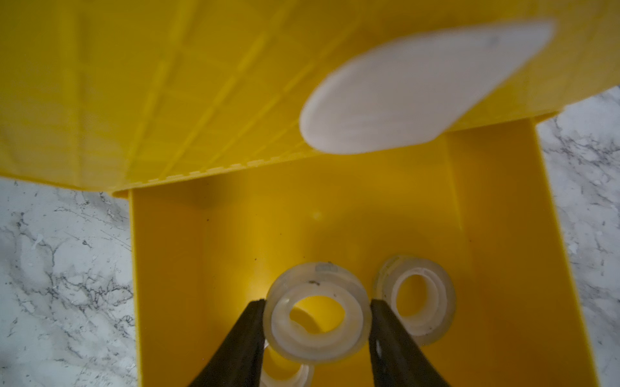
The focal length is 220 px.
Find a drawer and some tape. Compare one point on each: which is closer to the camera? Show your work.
Drawer: at (335, 214), depth ≈ 14.8 cm
Tape: at (315, 280), depth ≈ 8.9 cm
Compare the depths: 8.9 < 14.8
Answer: tape
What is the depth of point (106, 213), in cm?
22.3
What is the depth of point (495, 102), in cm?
6.5
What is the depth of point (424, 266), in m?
0.130
